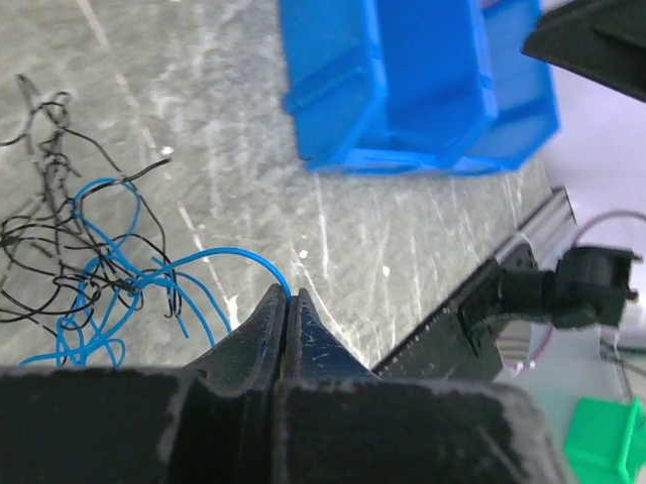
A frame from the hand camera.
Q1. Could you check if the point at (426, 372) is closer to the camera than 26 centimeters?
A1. No.

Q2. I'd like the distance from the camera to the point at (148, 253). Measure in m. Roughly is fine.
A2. Depth: 0.30 meters.

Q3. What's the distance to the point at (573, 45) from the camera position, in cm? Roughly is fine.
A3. Around 25 centimeters.

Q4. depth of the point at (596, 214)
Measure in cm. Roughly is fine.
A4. The camera is 74 centimeters from the point at (596, 214).

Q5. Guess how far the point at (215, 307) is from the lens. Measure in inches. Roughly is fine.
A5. It's about 13 inches away.

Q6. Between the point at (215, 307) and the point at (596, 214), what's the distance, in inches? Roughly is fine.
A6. Around 27 inches.

